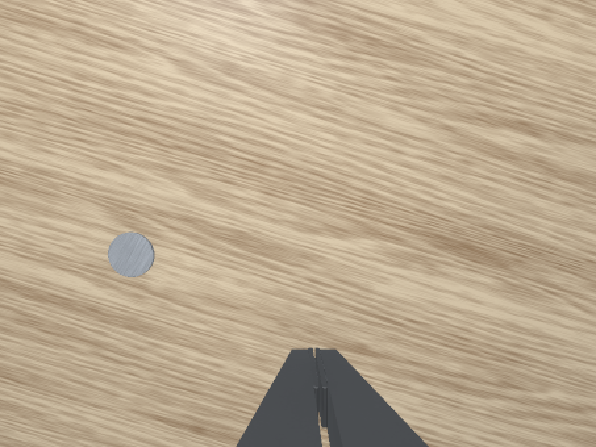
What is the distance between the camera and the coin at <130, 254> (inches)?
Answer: Approx. 6.3in.
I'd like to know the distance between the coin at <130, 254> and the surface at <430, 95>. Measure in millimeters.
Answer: Approx. 169mm.
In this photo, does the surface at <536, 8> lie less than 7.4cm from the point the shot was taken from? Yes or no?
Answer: No.
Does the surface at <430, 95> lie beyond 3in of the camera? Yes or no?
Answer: Yes.
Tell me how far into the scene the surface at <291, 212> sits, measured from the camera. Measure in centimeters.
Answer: Approx. 16.2cm.
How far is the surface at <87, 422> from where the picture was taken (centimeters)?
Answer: Approx. 16.9cm.
